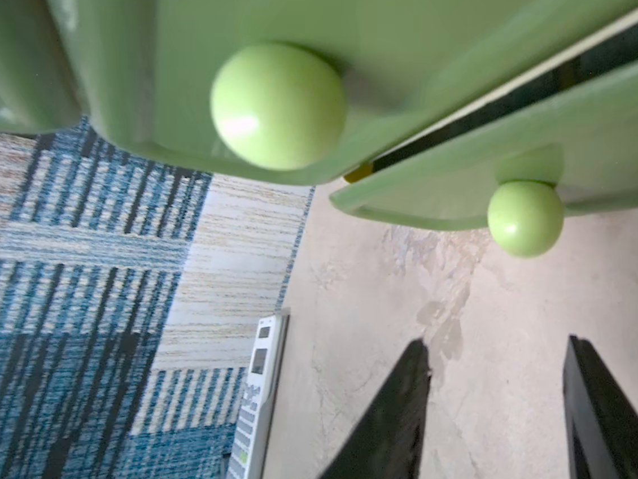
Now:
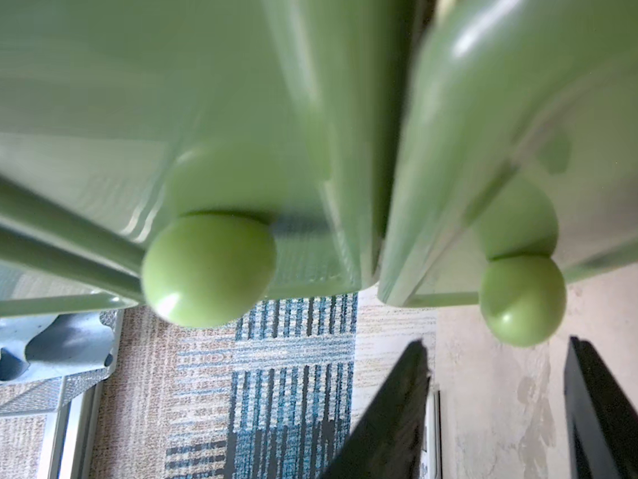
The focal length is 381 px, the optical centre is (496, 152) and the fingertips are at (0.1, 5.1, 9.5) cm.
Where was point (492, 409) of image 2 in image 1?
[375, 331]
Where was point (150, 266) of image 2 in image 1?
[225, 81]
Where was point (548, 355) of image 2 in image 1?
[470, 283]
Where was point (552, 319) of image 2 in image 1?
[549, 239]
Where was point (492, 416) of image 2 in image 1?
[374, 338]
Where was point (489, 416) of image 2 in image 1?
[369, 337]
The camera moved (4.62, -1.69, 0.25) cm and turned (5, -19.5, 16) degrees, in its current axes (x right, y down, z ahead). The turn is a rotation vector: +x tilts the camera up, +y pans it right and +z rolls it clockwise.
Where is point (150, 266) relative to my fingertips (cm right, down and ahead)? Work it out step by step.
Match in image 1: (225, 81)
Lens distortion: small
Without the rotation = (225, 81) rotated by (-5, 19.5, -16) degrees = (384, 172)
Shift in x = 384 - 150 = 234 px
Pixels from centre = 384 - 496 = -112 px
Depth = (focal length * move right - pixels from centre * move ahead) / shift = (381 * 4.62 - (-112) * 0.25) / 234 = (1760.22 - (-28)) / 234 = 1788.22 / 234 = 7.6 cm
Right of the camera: about -7.0 cm
Down from the camera: about 2.1 cm
Offset = (right, down, depth) - fingertips = (-7.0, 2.1, 7.6) - (0.1, 5.1, 9.5) = (-7.1, -3.0, -1.9) cm
Would closing now pinch that exact spot? no
